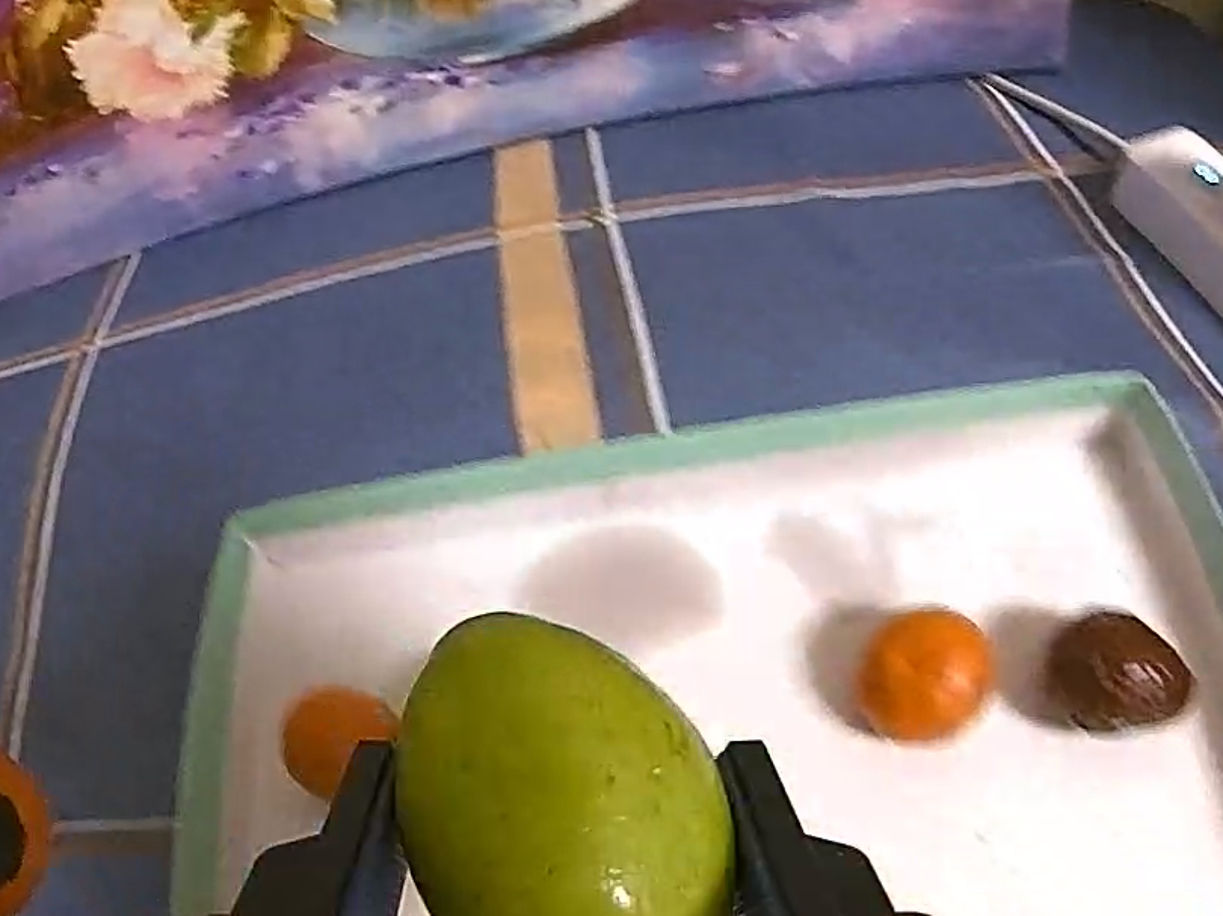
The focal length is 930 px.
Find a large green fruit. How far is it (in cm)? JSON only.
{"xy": [559, 802], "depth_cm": 9.4}
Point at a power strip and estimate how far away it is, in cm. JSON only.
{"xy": [1179, 189], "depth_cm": 28.6}
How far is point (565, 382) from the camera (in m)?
0.309
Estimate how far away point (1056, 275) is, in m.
0.306
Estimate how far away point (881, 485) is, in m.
0.271
